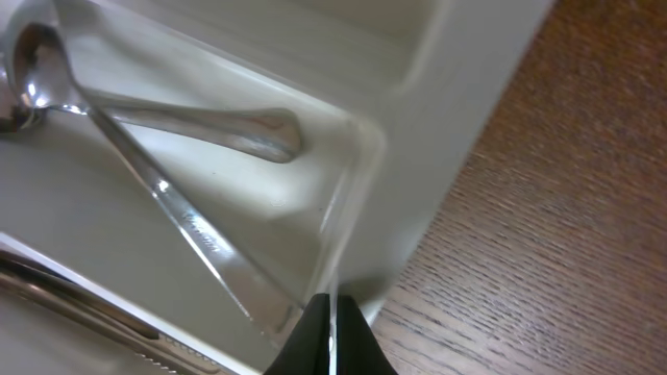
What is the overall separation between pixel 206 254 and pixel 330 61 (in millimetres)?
97

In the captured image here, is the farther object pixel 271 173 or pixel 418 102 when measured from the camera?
pixel 271 173

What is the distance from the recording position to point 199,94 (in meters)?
0.140

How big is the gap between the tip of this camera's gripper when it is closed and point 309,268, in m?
0.056

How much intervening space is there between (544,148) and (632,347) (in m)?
0.087

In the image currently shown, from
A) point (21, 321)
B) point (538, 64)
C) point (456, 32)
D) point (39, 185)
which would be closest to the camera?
point (456, 32)

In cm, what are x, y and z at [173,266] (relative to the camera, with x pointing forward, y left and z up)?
(13.9, 6.5, -3.3)

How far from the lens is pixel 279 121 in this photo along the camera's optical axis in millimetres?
134

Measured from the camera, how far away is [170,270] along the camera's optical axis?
138 millimetres

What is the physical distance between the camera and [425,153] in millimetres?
79

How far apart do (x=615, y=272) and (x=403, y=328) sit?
8.5 centimetres

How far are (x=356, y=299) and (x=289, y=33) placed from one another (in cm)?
9.4

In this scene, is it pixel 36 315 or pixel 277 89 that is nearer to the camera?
pixel 277 89

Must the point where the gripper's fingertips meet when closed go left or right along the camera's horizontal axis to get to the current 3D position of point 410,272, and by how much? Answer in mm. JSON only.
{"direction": "right", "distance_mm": 34}

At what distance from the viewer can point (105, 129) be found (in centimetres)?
15.9

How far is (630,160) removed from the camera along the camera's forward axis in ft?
0.367

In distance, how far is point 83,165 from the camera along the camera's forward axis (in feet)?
0.533

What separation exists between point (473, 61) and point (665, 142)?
0.285 feet

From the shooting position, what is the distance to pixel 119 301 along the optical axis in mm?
125

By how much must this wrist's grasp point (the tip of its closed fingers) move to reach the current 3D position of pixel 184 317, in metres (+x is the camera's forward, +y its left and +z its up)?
(0.030, 0.054, -0.014)

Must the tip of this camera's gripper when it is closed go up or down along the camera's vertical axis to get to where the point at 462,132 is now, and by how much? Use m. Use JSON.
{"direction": "up", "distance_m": 0.047}

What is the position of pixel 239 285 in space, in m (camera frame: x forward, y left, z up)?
(0.143, 0.039, -0.042)

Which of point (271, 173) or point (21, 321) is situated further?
point (21, 321)

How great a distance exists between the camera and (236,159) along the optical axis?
0.479ft

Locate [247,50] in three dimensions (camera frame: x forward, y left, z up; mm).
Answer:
(129, 32, 52)

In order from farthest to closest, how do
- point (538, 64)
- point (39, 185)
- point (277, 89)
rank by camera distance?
point (39, 185)
point (277, 89)
point (538, 64)

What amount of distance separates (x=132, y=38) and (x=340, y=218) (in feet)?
0.376
